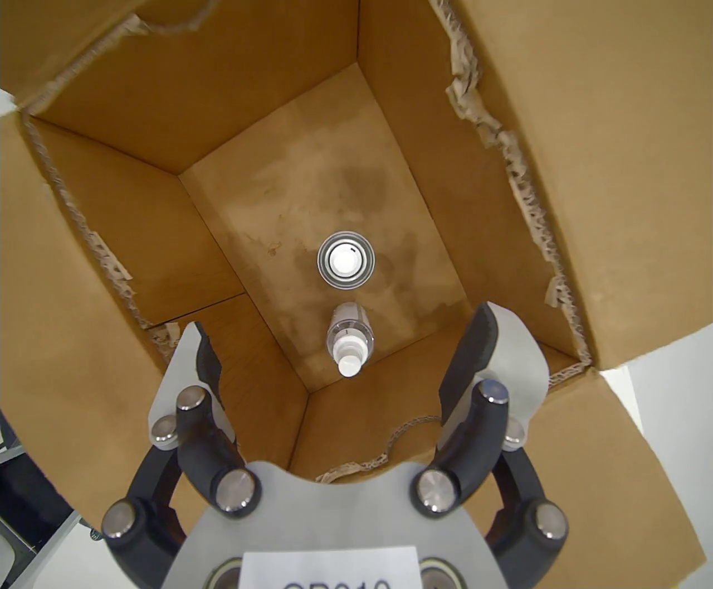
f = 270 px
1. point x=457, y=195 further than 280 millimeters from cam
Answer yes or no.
no
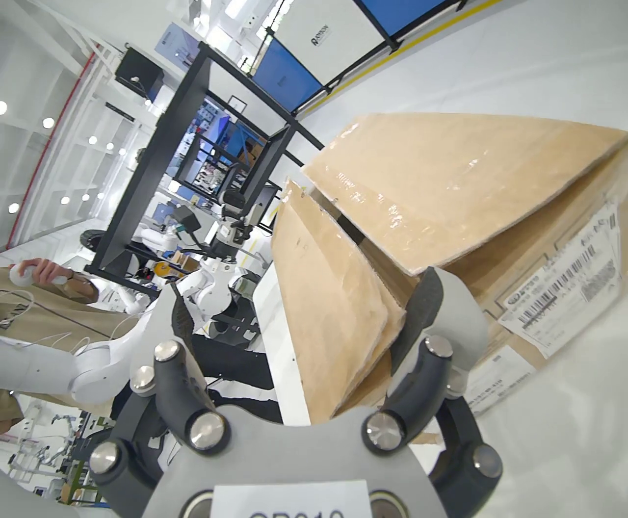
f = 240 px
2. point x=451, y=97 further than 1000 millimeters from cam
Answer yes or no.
yes
